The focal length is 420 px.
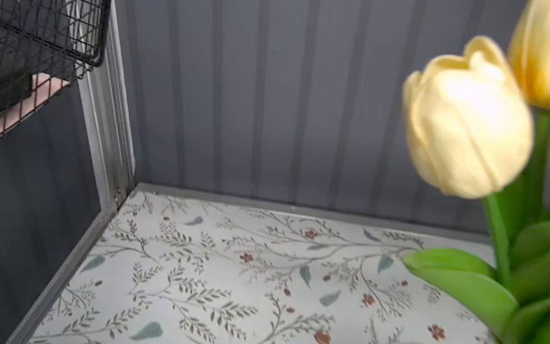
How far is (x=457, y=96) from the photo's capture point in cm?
12.3

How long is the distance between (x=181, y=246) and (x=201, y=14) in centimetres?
25.9

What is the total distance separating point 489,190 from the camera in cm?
13.7

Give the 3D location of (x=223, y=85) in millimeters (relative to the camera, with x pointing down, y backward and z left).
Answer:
(-101, -527, 68)

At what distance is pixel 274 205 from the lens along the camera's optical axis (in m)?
0.59

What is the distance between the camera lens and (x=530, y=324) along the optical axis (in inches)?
7.35

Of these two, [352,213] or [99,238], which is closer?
[99,238]

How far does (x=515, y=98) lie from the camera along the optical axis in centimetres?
12.6

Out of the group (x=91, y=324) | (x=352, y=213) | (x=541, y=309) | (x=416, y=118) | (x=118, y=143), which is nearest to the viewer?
(x=416, y=118)

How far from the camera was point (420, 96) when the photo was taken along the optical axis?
0.13 meters

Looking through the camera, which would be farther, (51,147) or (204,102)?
(204,102)

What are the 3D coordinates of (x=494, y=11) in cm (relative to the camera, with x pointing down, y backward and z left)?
(-15.4, -46.4, -22.2)

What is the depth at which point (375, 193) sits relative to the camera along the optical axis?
58.9 centimetres

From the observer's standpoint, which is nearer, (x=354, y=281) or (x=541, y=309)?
(x=541, y=309)

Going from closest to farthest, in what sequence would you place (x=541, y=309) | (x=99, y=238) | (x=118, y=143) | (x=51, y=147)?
(x=541, y=309)
(x=51, y=147)
(x=99, y=238)
(x=118, y=143)

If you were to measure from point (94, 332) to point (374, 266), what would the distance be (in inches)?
12.49

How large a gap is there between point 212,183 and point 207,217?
65mm

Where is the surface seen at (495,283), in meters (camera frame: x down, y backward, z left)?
(0.040, -0.171, -0.083)

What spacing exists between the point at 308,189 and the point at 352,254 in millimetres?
112

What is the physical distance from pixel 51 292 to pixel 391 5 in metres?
0.47

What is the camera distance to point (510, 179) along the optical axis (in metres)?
0.14

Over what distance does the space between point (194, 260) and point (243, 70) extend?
22.2 centimetres

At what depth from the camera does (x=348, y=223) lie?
22.44 inches
